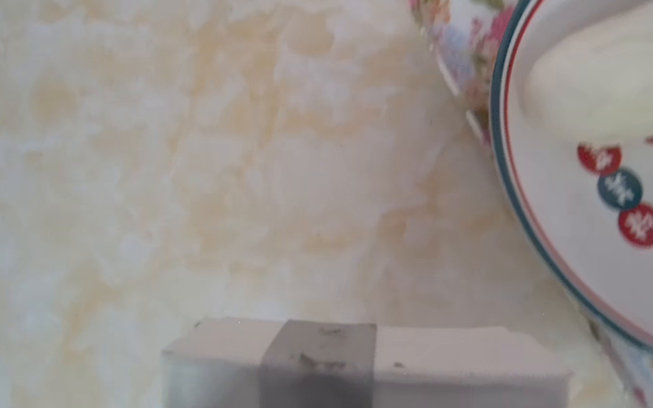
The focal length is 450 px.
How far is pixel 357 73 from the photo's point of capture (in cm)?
23.1

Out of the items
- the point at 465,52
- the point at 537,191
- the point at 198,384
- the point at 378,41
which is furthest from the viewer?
the point at 378,41

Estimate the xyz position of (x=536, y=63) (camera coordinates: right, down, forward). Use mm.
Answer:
(86, -53, 181)

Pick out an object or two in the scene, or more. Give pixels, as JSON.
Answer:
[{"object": "ribboned box", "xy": [364, 380]}]

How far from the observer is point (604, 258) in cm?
17.8

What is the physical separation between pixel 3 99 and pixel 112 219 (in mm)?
93

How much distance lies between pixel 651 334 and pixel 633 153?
74mm

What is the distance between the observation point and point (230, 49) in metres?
0.245

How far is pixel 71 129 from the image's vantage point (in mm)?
246

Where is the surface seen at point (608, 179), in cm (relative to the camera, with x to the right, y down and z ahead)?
(12.3, -1.0, 18.9)

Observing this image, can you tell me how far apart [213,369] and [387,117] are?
0.544ft

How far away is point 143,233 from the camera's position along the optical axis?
0.744ft

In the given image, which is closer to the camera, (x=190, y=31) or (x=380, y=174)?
(x=380, y=174)

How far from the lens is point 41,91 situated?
0.835 feet

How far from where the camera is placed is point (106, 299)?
0.726 ft

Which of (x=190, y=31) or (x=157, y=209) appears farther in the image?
(x=190, y=31)

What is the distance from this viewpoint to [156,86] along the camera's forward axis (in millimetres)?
246

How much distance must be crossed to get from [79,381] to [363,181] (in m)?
0.156
